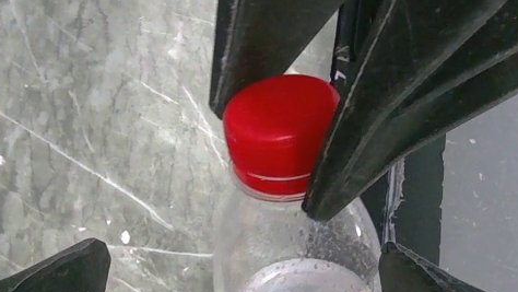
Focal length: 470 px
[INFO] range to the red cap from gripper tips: 0.051 m.
